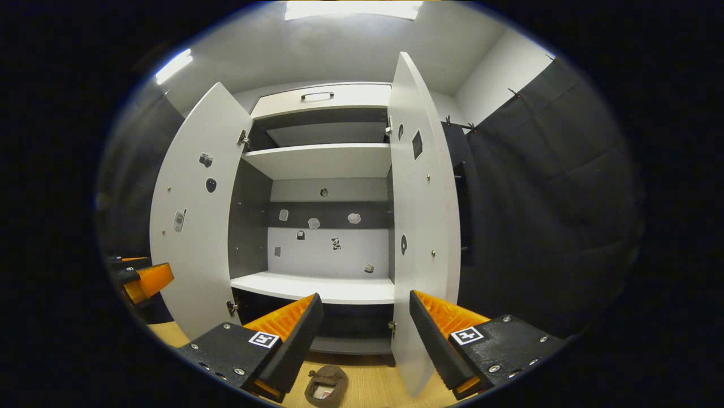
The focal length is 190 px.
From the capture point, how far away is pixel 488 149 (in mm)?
864

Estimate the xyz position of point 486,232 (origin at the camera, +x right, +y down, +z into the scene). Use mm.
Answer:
(691, 149, 827)

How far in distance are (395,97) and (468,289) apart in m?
1.024

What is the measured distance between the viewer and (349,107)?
0.482 m

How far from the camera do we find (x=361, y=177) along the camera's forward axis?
0.760 meters

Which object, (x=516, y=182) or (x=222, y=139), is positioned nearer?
(x=222, y=139)

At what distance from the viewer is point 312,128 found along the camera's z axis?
0.601m

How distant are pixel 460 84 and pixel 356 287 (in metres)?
2.589

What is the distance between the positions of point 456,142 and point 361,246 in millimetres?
933

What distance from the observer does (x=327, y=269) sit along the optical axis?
2.257 ft

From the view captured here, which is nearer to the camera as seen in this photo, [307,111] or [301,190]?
[307,111]

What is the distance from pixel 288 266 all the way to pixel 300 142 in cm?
60.5

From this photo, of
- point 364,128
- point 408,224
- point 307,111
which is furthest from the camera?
point 364,128

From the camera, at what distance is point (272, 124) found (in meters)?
0.530

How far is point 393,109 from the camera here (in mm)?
398

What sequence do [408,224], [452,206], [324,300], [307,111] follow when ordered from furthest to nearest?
1. [307,111]
2. [324,300]
3. [408,224]
4. [452,206]

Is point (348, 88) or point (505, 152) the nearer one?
point (348, 88)

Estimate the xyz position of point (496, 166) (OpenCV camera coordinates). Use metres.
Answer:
(0.774, -0.273, 0.809)

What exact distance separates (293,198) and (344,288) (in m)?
0.470

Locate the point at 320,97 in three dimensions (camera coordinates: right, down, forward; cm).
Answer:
(-14.0, -42.1, 48.3)

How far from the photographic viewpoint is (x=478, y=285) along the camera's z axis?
75.4cm

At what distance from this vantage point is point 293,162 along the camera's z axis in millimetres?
564

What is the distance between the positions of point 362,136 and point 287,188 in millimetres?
409
